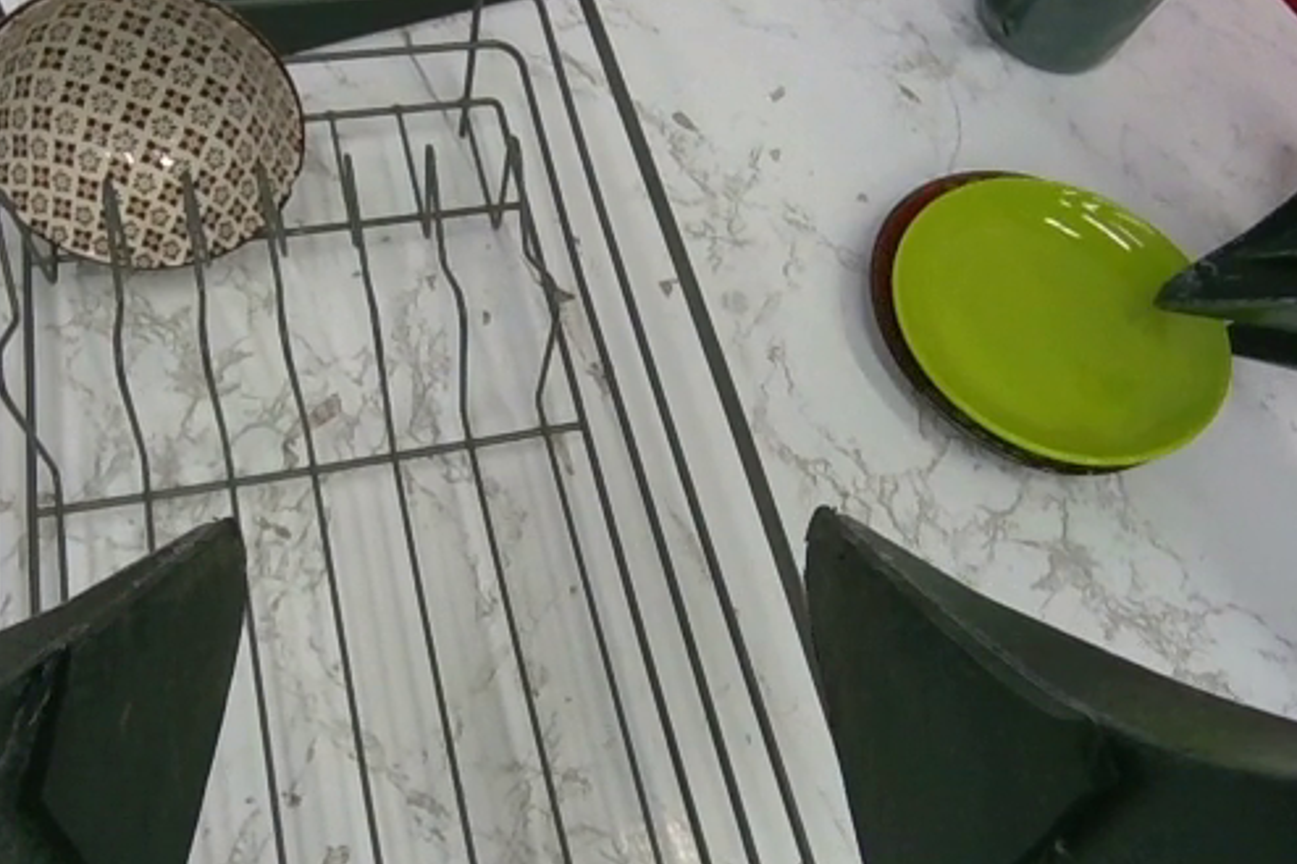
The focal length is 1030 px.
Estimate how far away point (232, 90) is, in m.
0.381
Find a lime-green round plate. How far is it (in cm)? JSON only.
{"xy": [1025, 279], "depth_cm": 48.2}
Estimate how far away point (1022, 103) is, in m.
0.549
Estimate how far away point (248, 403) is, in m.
0.419
